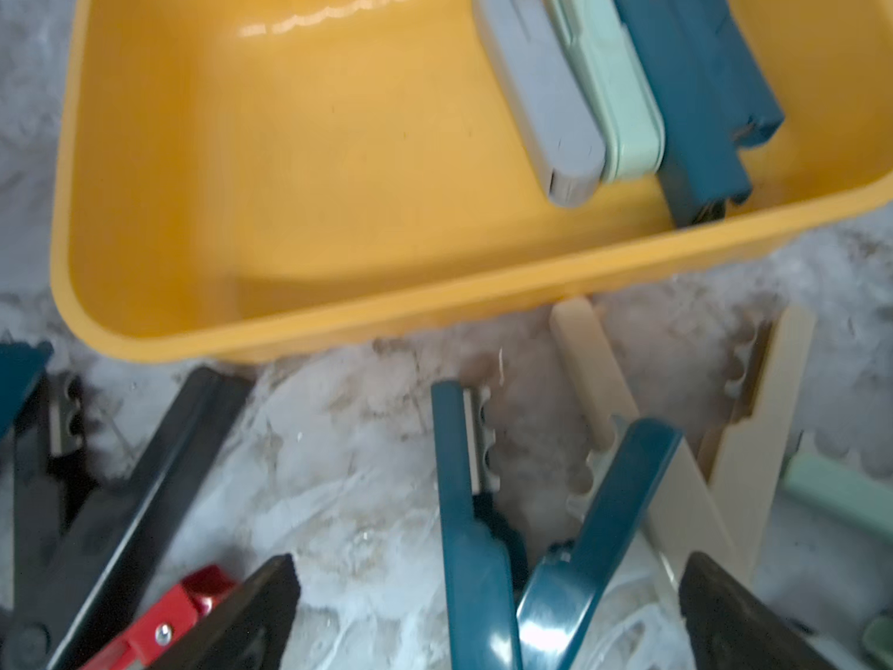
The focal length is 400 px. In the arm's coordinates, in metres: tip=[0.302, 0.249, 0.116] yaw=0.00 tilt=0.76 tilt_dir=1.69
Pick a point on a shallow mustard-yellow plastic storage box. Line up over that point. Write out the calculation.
Shallow mustard-yellow plastic storage box: pixel (300, 197)
Spot straight below the gripper: (514, 531)
Gap right in the picture ≈ -0.127 m
Gap up in the picture ≈ 0.170 m
Picture right, in the arm's axes = (cos(yaw), sin(yaw)) = (cos(0.00), sin(0.00)) = (1.000, 0.000)
Picture up, in the arm's axes = (-sin(yaw), cos(yaw)) = (0.000, 1.000)
Move = gap right · picture right + gap up · picture up = -0.127 · (1.000, 0.000) + 0.170 · (0.000, 1.000) = (-0.127, 0.170) m
Goal = tip + move = (0.302, 0.249) + (-0.127, 0.170) = (0.175, 0.419) m
Distance to move = √((-0.127)² + 0.170²) = 0.212 m
Lined up already (within 0.02 m)? 0.212 ≥ 0.02, so no
